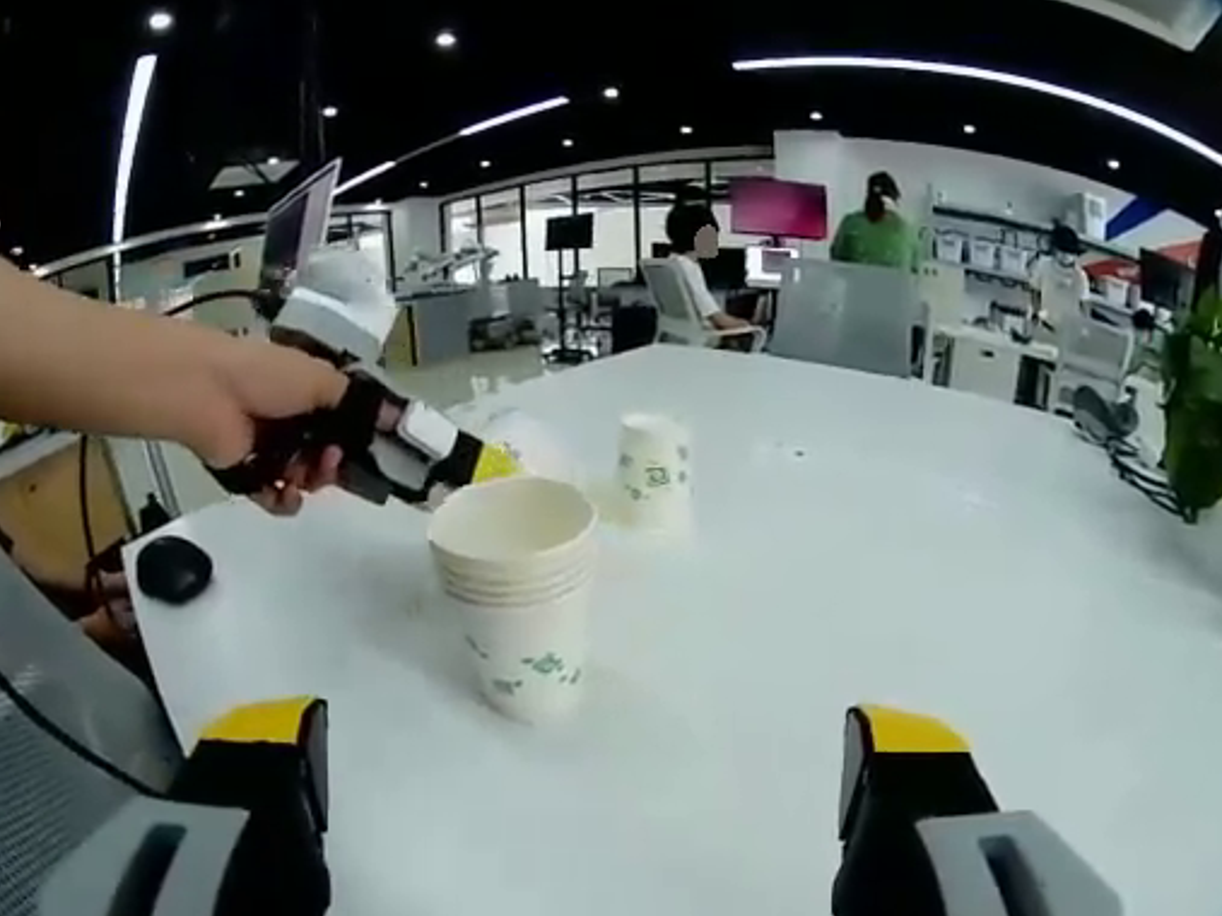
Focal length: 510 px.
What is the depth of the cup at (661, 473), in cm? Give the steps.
Physical size ≈ 5.7 cm
Endpoints: (618, 473), (690, 473)
Size in the image = 690 - 618 = 72 px
Distance = focal length * physical size / size in the image = 510 * 5.7 / 72 = 40.4 cm
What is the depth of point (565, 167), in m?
4.946
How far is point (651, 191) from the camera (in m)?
4.988
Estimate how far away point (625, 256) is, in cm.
518.3
